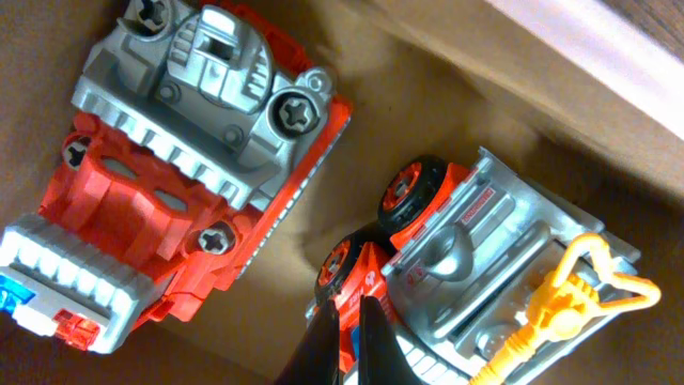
(1) Let me know the depth of the spot at (297, 303).
1: 0.340 m 2: 1.312 m 3: 0.173 m 4: 0.668 m
Solution: 3
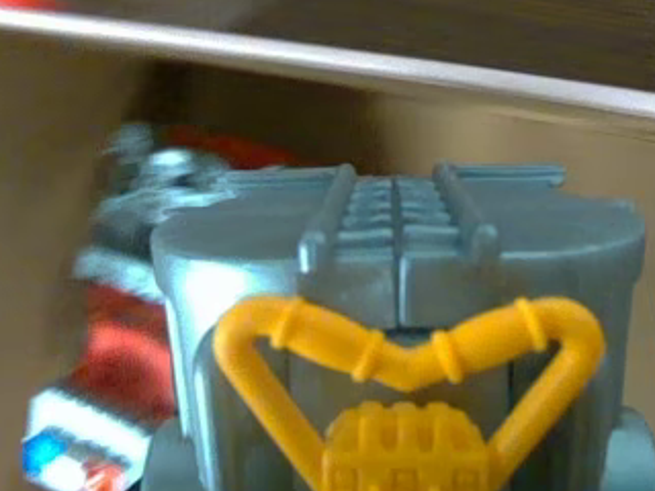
(2) Let me know the depth of the spot at (103, 301).
1: 0.098 m 2: 0.164 m
Solution: 2
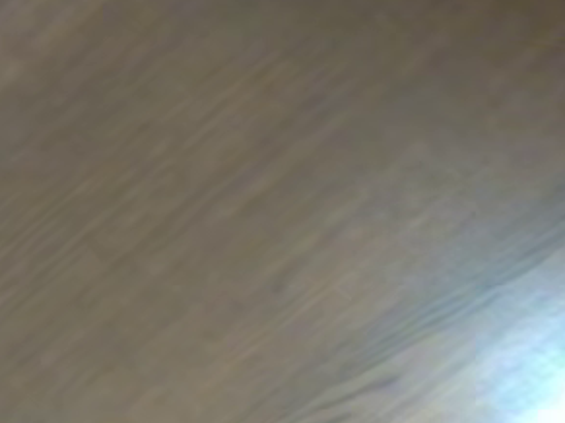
(3) Let me know the depth of the spot at (433, 357).
1: 0.170 m 2: 0.079 m 3: 0.368 m
Solution: 3
